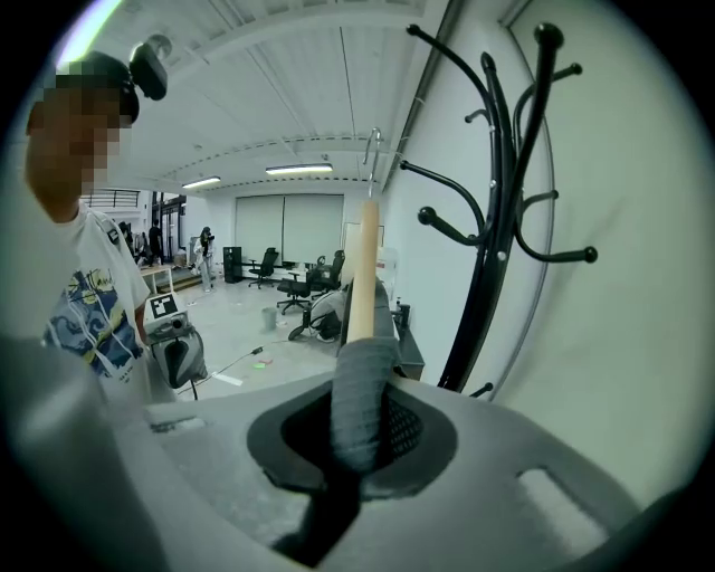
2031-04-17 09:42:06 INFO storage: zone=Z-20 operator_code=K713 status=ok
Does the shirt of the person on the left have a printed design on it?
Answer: Yes, it does
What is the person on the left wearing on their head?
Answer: A dark cap with a device attached
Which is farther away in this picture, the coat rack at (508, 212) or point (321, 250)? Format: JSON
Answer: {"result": "point (321, 250)"}
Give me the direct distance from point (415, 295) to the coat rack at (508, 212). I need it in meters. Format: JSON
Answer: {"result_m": 1.13}
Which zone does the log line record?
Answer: Z-20
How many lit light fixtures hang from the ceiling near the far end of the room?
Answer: Two
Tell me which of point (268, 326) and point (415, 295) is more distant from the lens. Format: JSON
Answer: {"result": "point (268, 326)"}
